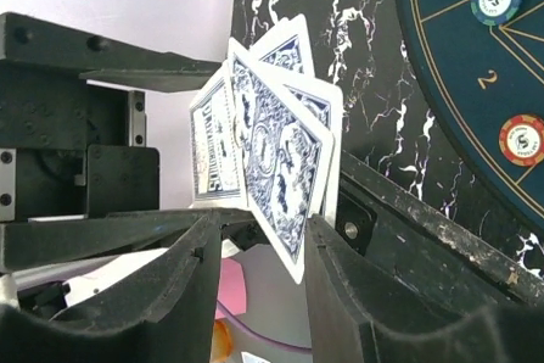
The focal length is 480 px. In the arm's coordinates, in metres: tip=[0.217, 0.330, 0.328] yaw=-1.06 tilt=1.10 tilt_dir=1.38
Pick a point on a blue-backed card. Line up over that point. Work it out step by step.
Blue-backed card: pixel (285, 144)
Where the gripper would land: (311, 213)
Gap right in the picture: about -0.020 m
Gap up in the picture: about 0.019 m
Picture right, in the arm's axes = (cos(yaw), sin(yaw)) = (cos(-1.06), sin(-1.06)) = (0.489, -0.872)
Picture up, in the arm's axes = (-sin(yaw), cos(yaw)) = (0.872, 0.489)
Move = gap right * picture right + gap up * picture up = -0.020 * (0.489, -0.872) + 0.019 * (0.872, 0.489) = (0.007, 0.027) m
Target = tip + move = (0.217, 0.330) + (0.007, 0.027) = (0.224, 0.357) m
Length of the move = sqrt(0.007^2 + 0.027^2) = 0.028 m
Lined up before moving (within 0.02 m)? 0.028 >= 0.02, so no
